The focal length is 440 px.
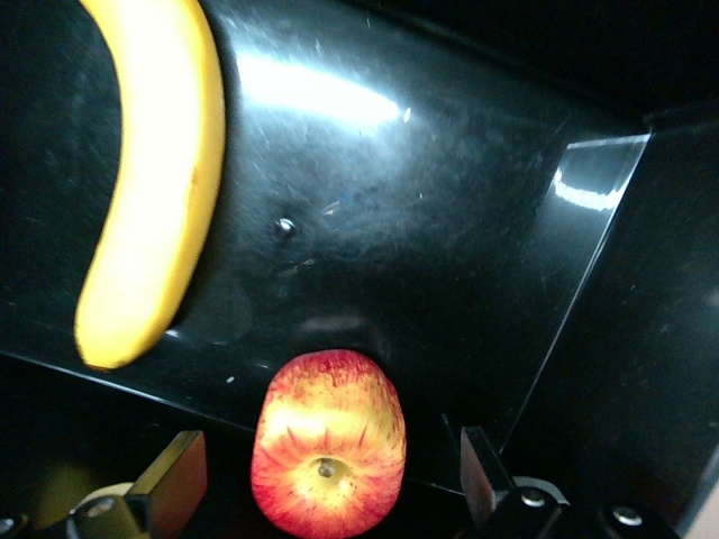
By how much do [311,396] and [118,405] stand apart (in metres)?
0.115

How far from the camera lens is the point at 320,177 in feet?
0.683

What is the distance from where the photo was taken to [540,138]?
20.6cm

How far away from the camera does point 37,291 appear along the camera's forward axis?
21.9 cm

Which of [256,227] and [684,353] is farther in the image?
[256,227]

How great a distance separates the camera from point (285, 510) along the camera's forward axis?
17.3cm

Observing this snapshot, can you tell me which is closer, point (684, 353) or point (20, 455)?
point (684, 353)

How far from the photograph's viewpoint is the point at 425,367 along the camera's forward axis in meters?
0.232

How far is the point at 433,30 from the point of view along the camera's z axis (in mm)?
193

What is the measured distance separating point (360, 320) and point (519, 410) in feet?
0.335

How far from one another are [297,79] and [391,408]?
15.2cm

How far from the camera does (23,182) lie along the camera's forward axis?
0.207 metres

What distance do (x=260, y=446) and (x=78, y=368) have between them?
0.125 m

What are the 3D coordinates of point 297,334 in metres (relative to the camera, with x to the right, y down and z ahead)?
(-0.034, 0.031, 0.225)

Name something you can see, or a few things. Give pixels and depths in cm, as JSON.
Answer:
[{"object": "apple", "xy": [328, 442], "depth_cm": 16.7}]

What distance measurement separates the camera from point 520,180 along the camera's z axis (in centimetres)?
21.1

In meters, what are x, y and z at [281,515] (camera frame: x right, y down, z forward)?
(-0.033, 0.097, 0.173)

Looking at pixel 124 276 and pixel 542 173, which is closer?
pixel 124 276
